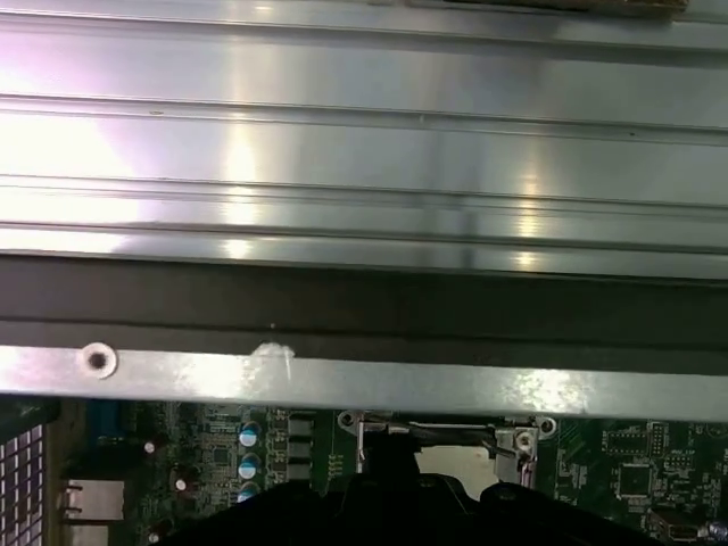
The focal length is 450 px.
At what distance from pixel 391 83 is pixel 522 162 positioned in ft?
0.253

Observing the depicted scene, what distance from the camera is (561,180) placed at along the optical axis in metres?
0.224

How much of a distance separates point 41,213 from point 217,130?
0.095 meters

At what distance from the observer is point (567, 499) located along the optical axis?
217mm

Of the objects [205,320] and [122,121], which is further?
[122,121]

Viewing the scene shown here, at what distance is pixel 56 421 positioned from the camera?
179 millimetres

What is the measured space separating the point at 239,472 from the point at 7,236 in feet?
0.527

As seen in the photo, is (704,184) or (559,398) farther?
(704,184)

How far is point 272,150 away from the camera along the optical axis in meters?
0.221

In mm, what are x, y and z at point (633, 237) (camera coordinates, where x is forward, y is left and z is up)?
(222, -134, 21)

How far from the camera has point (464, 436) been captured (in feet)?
0.684

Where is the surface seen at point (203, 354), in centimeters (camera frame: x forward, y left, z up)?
(5.9, 2.1, -1.0)

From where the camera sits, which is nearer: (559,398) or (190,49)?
(559,398)

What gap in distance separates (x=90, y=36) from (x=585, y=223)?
0.258 m

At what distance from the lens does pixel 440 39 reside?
0.229 meters

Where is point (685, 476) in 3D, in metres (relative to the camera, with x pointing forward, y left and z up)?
(0.218, -0.158, -0.097)

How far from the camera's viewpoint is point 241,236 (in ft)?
0.726

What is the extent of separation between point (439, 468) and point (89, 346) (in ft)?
0.594

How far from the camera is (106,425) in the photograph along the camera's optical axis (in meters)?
0.203

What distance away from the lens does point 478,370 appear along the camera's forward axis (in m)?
0.060
